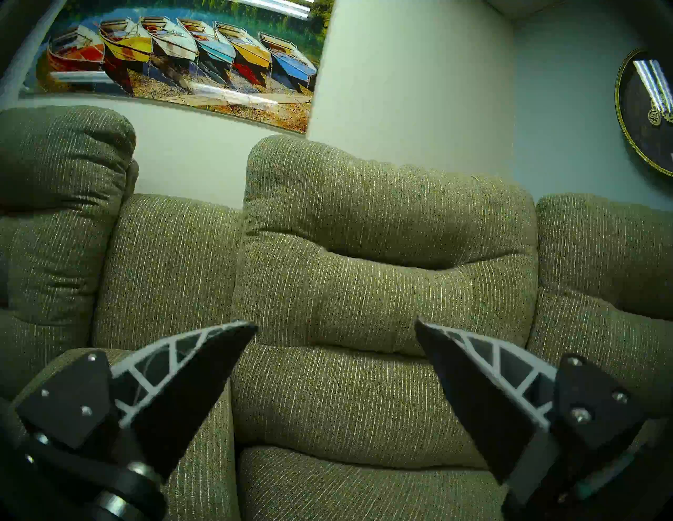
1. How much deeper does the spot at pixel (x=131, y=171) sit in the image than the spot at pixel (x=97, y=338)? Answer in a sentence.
Along the optical axis, the spot at pixel (x=131, y=171) is offset behind the spot at pixel (x=97, y=338) by 0.144 m.
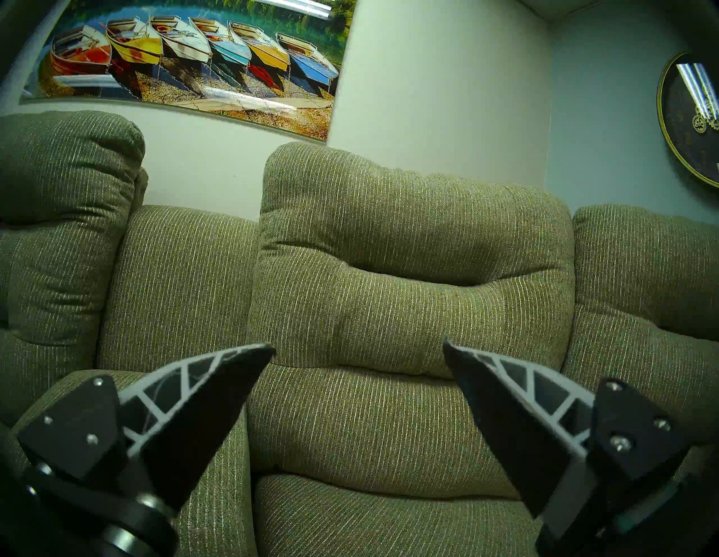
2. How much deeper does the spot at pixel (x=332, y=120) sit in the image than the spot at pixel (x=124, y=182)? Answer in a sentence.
Along the optical axis, the spot at pixel (x=332, y=120) is offset behind the spot at pixel (x=124, y=182) by 0.417 m.
